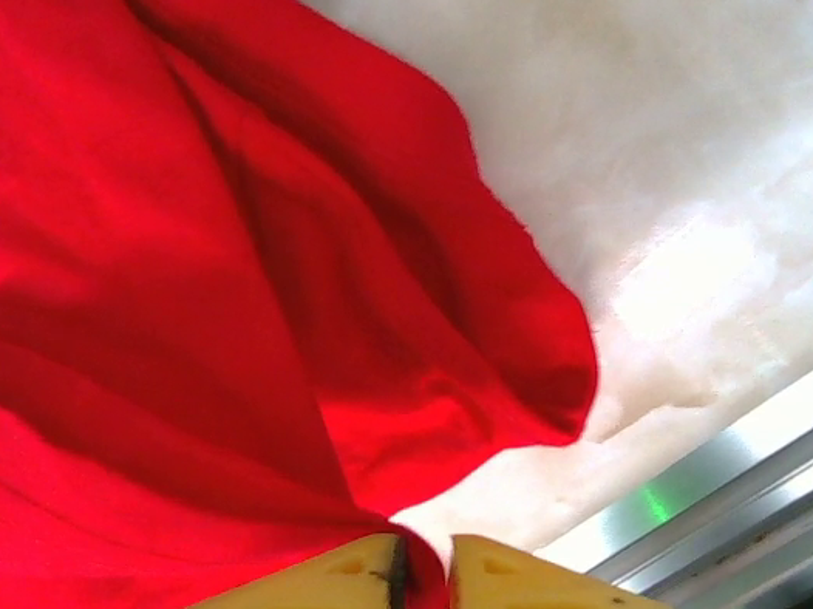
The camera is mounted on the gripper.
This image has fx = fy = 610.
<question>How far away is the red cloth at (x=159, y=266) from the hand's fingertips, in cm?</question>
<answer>I'd put it at 8.4 centimetres.</answer>
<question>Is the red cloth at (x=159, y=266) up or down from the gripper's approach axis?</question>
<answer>Go up.</answer>
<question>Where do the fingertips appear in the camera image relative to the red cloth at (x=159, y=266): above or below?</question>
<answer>In the camera image, the fingertips are below the red cloth at (x=159, y=266).</answer>
